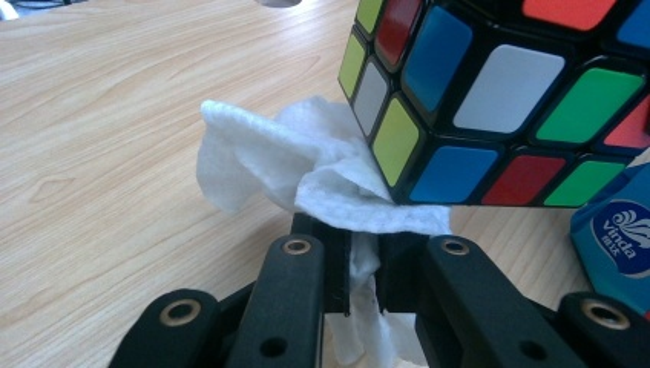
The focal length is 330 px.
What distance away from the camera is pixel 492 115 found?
2.25 inches

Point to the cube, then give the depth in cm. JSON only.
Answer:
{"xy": [489, 100], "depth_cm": 5.5}

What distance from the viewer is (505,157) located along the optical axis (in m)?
0.066

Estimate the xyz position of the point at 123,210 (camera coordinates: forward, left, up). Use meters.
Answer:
(0.171, 0.104, -0.014)

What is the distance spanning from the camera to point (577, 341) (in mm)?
54

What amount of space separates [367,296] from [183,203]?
12.2 cm

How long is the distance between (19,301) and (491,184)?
0.187 m

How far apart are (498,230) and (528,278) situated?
2.8 cm

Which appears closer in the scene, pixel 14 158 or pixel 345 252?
pixel 345 252

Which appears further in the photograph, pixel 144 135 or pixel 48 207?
pixel 144 135

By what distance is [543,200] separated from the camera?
0.079 m

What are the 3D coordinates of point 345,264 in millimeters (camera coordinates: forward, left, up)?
(80, -5, -19)

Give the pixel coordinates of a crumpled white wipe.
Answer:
[307,172]

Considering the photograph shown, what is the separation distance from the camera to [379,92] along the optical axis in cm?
7.9

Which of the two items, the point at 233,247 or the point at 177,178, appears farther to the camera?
the point at 177,178

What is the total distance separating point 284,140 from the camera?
0.303ft

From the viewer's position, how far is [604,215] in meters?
0.158

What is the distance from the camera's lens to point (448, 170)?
0.066 m

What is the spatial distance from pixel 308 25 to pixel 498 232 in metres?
0.234
